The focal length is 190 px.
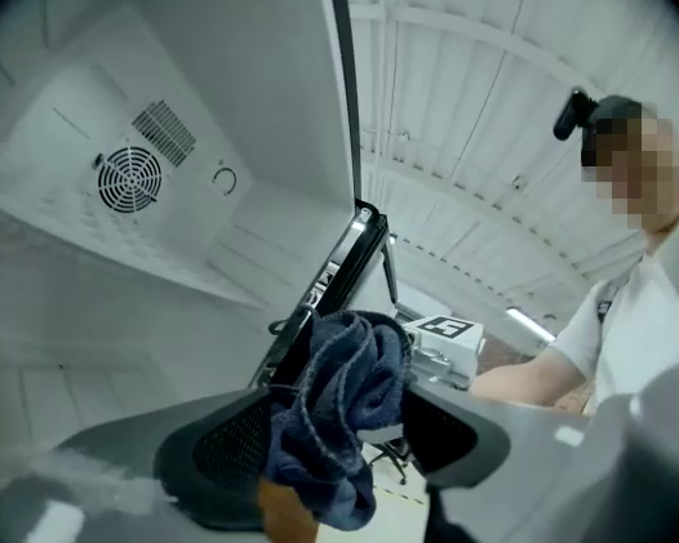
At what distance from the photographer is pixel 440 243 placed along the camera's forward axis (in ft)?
9.432

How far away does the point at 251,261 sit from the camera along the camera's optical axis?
292 mm

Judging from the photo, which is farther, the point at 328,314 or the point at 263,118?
the point at 328,314

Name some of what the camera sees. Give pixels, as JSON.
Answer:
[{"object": "round fan grille", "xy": [129, 178]}, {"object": "cloth", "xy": [344, 405]}]

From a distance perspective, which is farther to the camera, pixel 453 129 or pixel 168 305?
pixel 453 129

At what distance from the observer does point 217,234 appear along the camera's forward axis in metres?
0.314

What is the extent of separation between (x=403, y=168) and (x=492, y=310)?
2948 millimetres

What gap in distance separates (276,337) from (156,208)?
0.817ft

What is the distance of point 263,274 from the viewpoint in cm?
28.3

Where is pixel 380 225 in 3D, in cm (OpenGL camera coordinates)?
(6.5, 7.4, -30.6)

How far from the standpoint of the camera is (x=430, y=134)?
1.587m

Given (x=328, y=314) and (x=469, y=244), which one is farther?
(x=469, y=244)

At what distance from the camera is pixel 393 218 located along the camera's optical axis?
10.085 feet

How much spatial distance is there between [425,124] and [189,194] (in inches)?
81.26

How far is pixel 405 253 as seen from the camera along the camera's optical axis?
3403 mm

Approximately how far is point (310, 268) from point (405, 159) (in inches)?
89.65

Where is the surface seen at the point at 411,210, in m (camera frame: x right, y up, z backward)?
(1.019, 0.875, -2.673)

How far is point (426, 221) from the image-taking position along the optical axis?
2664mm
